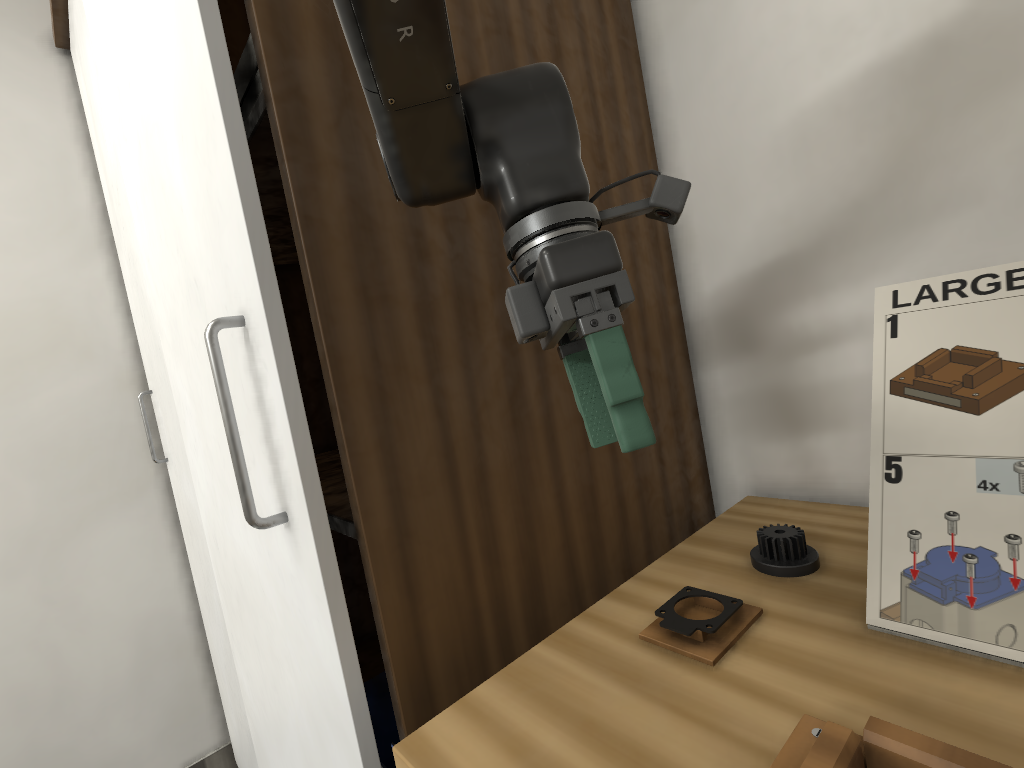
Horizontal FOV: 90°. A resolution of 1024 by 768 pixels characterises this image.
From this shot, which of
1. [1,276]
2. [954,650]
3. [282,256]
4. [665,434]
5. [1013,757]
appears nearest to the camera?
[1013,757]

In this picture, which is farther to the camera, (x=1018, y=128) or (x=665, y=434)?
(x=665, y=434)

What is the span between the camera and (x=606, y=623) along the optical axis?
1.580ft

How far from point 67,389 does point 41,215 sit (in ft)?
1.43

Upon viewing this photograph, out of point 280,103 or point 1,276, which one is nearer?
point 280,103

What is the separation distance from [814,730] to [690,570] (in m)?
0.27

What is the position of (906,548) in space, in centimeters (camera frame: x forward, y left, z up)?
(40.1, -31.1, -13.0)

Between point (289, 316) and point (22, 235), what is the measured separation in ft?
2.67

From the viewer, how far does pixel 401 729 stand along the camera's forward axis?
1.479ft

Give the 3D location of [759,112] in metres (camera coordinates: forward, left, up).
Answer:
(0.651, -0.317, 0.348)

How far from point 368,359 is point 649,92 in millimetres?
614

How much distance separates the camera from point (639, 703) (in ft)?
1.22

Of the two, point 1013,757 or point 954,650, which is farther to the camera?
point 954,650

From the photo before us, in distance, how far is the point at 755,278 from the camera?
27.25 inches

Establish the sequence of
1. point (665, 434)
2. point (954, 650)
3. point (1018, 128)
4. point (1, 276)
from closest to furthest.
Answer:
point (954, 650) → point (1018, 128) → point (665, 434) → point (1, 276)

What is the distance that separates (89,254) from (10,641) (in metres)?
0.94

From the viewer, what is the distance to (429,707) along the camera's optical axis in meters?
0.46

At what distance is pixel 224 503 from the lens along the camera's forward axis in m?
0.69

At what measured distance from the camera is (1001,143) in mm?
495

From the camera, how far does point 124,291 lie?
1.35m

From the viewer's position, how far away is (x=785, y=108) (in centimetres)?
62.9

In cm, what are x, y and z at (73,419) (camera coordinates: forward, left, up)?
(126.8, 109.5, -8.9)

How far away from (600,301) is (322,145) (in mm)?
297
